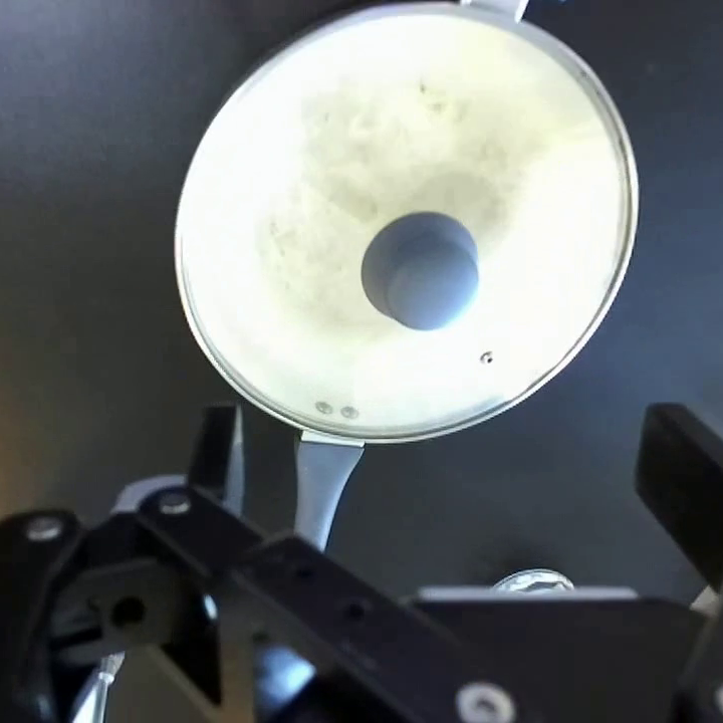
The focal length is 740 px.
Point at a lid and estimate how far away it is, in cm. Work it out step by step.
Pixel: (301, 202)
Opposite edges: (176, 223), (635, 223)
Apparent size = 635 - 176 = 459 px
True size ≈ 27.0 cm
Depth = focal length × true size / apparent size = 740 × 27.0 / 459 = 43.5 cm
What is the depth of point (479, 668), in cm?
7.3
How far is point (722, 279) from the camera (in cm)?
55.3
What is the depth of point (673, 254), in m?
0.538
